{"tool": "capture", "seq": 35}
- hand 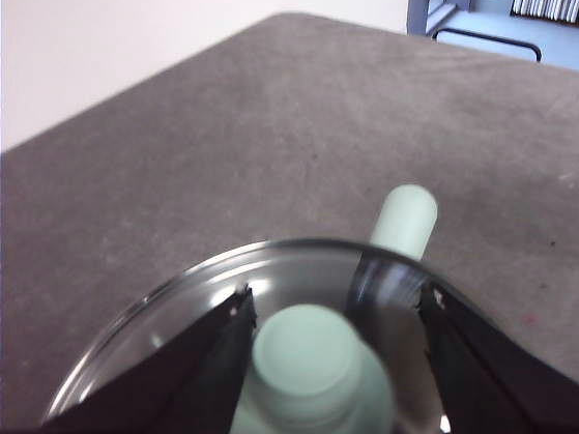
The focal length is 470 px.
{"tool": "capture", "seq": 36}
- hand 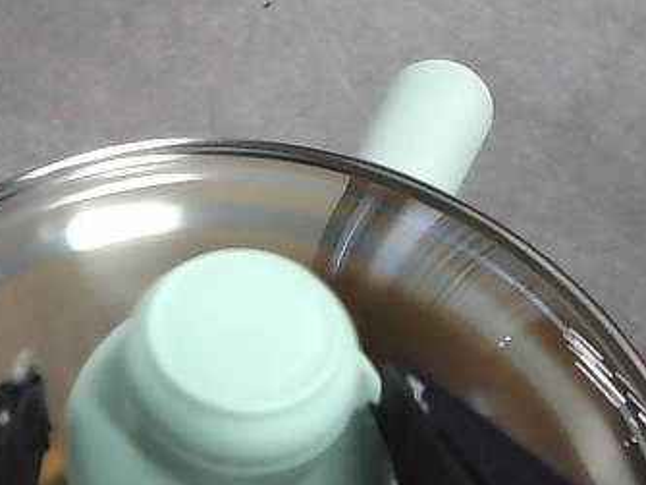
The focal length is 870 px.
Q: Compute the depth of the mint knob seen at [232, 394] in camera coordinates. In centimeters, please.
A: 10.6
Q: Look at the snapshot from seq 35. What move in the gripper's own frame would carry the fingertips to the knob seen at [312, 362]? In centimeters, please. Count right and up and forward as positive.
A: (-0.8, -1.1, -1.1)
